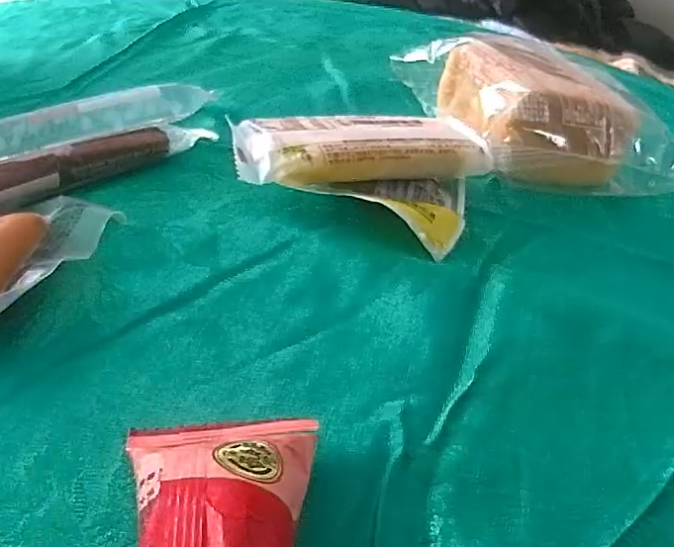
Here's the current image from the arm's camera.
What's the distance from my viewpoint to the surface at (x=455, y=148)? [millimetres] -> 230
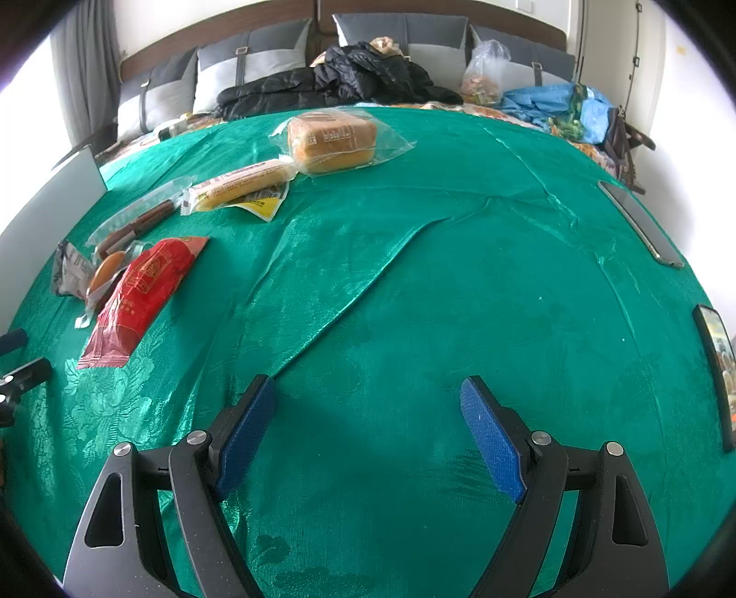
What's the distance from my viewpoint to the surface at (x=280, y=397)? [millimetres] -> 120
